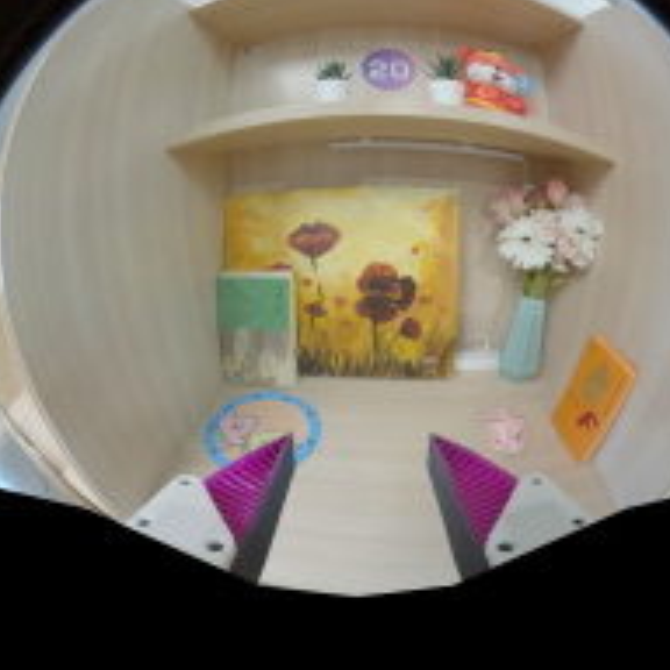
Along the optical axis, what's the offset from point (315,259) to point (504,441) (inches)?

-7.1

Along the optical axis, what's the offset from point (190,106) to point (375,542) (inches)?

-2.2

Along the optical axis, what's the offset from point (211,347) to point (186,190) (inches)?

-6.3

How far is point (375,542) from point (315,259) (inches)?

20.2

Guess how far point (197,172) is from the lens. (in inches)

18.7

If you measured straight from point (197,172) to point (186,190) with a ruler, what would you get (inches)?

2.0

